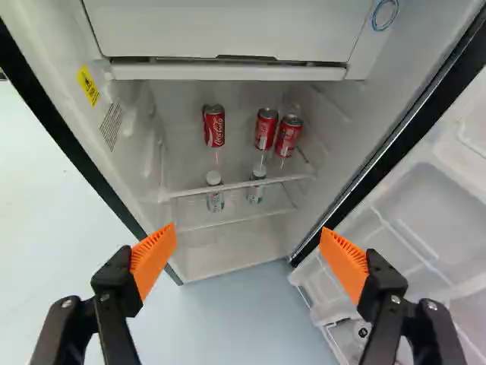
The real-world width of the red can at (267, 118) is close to 51 millimeters.
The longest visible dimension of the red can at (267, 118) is 111 millimeters.
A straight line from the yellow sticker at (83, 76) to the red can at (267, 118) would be 362 millimeters long.
